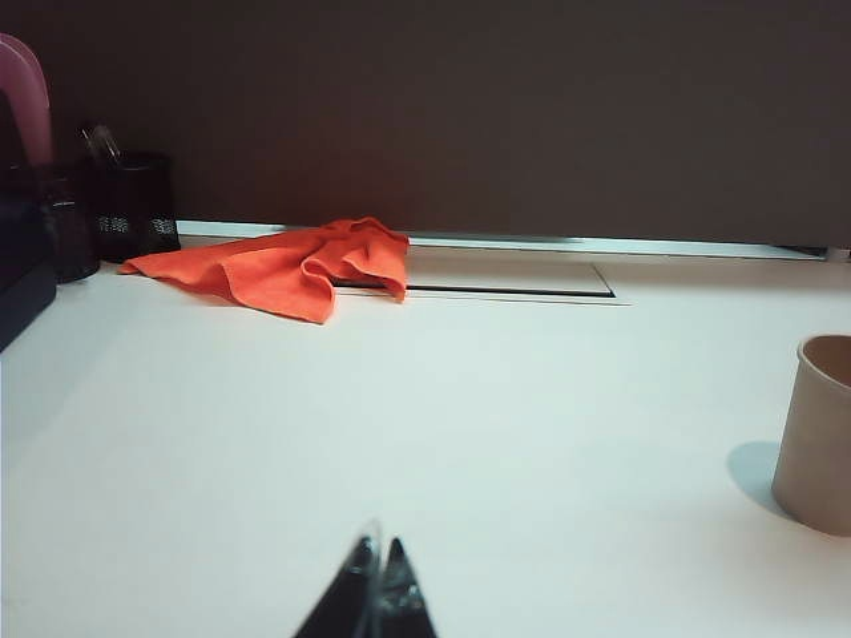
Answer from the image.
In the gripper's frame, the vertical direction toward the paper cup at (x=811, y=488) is down.
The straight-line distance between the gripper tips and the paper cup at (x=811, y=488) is 12.4 inches.
